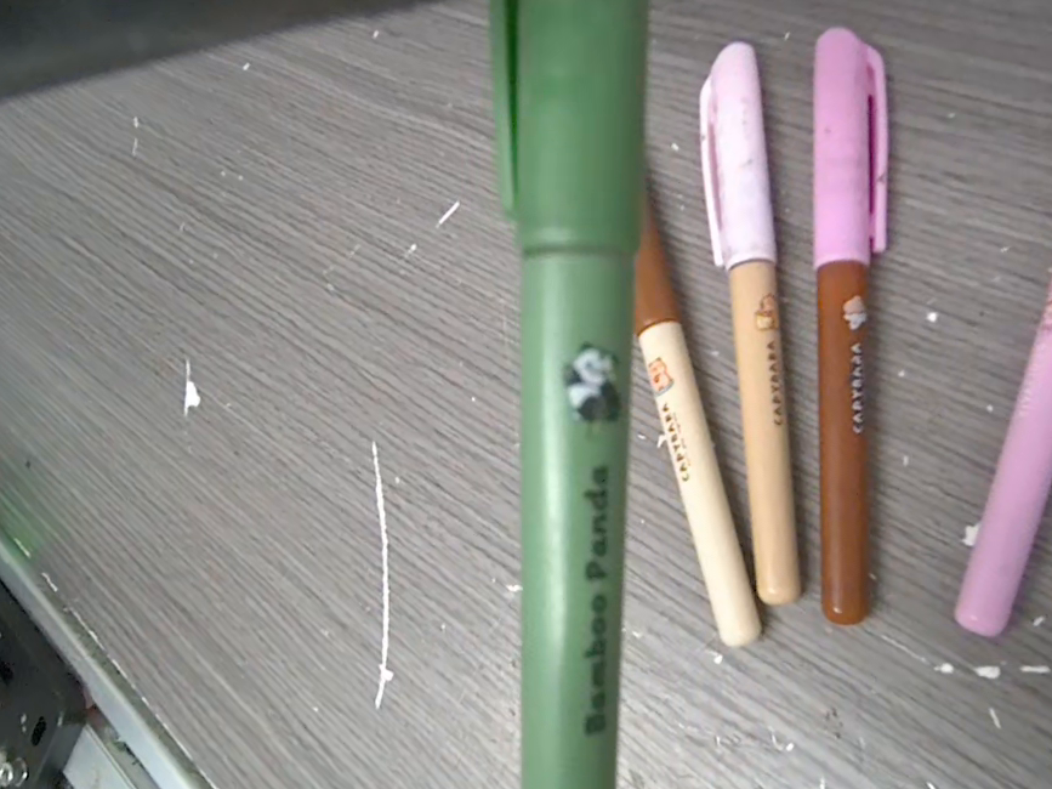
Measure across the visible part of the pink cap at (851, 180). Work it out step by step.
Actual span ≈ 5.5 cm
Opposite edges: (851, 33), (851, 260)
Span in pixels = 260 − 33 = 227 px
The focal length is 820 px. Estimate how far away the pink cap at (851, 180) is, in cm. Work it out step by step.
Distance = focal length × actual span ÷ span in pixels = 820 × 5.5 ÷ 227 = 19.9 cm
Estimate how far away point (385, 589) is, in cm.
26.1
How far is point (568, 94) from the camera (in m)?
0.076
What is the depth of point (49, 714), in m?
0.312
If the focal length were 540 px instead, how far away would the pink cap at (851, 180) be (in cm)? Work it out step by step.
Distance = focal length × actual span ÷ span in pixels = 540 × 5.5 ÷ 227 = 13.1 cm
